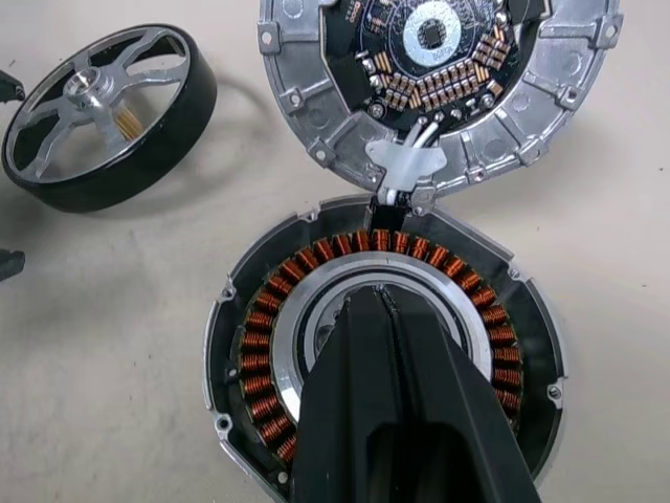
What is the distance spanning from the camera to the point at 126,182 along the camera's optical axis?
13.5 centimetres

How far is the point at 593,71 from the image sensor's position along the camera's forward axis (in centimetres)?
10.8

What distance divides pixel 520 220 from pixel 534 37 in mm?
68

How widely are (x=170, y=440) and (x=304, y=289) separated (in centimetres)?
5.9

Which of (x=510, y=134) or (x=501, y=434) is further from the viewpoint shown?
(x=510, y=134)

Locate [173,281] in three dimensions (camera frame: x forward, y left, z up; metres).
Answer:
(0.143, 0.055, -0.010)

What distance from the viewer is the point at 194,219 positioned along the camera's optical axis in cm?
15.6

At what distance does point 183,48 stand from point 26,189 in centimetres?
7.6

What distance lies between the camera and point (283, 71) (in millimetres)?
113

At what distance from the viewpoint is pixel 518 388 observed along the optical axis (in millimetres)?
108

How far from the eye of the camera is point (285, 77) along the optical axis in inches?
4.45

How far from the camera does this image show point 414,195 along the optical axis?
125mm

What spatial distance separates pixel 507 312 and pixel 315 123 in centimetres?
7.7

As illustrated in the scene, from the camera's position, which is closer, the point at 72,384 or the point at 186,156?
the point at 72,384

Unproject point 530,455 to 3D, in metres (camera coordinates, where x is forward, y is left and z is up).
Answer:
(0.098, -0.048, -0.049)

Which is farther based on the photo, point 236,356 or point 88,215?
point 88,215

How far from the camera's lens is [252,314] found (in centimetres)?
11.6

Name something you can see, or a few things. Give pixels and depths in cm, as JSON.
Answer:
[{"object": "motor housing", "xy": [266, 345], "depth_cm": 11.1}, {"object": "lid", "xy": [440, 84], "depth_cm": 11.5}]
